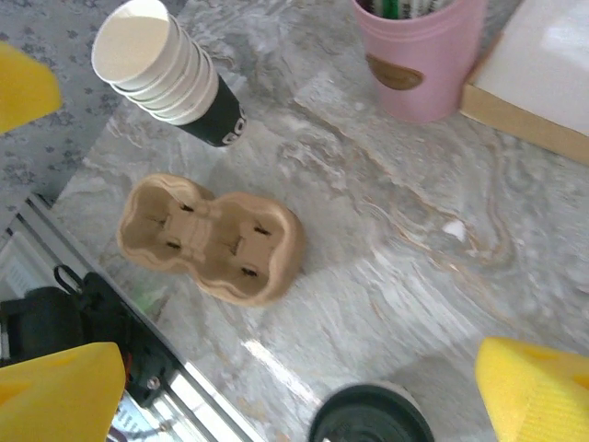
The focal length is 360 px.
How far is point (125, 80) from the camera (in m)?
0.31
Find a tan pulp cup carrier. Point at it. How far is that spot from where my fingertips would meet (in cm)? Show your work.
Where the fingertips would meet: at (299, 357), depth ≈ 9.3 cm
Tan pulp cup carrier: at (237, 241), depth ≈ 39.9 cm
Ahead = object depth − fingertip depth = 39.9 − 9.3 = 30.6 cm
Right of the fingertips ≈ -6.5 cm
Down from the fingertips ≈ -1.3 cm
Distance = √(ahead² + right² + down²) = √(30.6² + (-6.5)² + (-1.3)²) = 31.3 cm
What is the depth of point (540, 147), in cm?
34.5
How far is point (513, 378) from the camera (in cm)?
7.9
